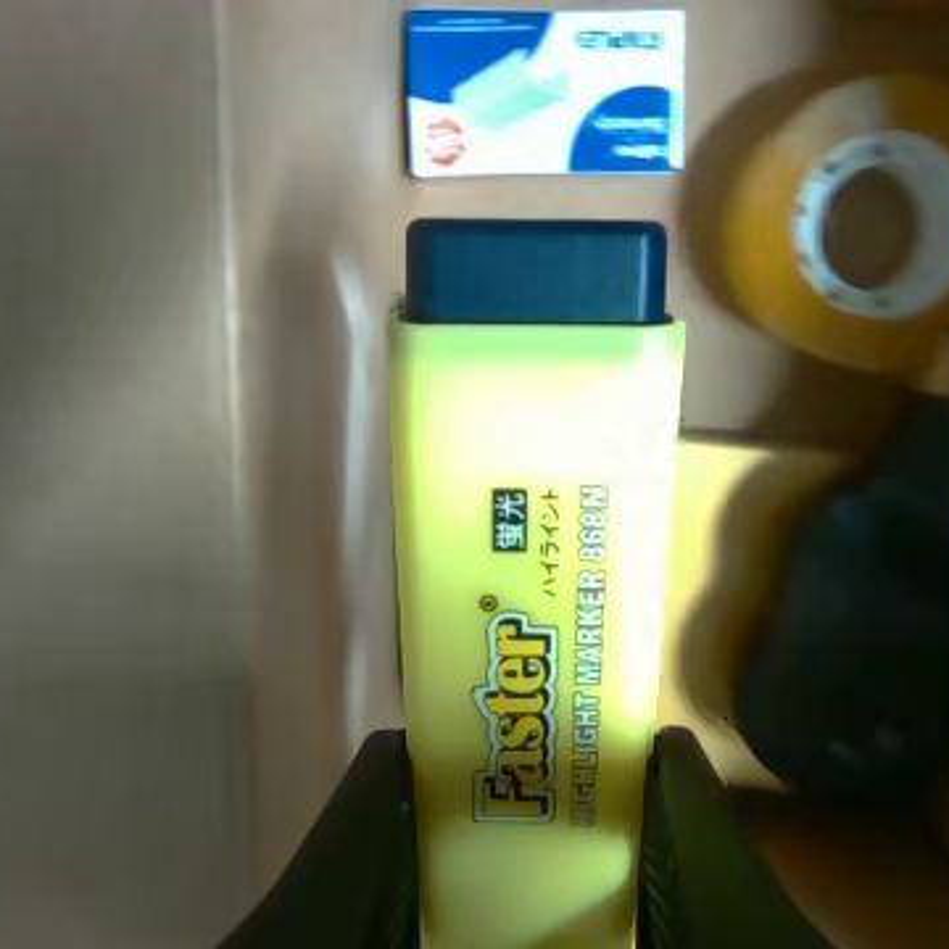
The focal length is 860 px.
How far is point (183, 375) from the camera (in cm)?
19.7
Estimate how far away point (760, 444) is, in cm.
19.1
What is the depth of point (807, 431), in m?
0.193
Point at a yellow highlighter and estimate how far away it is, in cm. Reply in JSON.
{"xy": [539, 528], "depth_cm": 7.3}
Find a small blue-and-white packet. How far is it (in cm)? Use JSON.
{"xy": [544, 54], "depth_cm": 17.5}
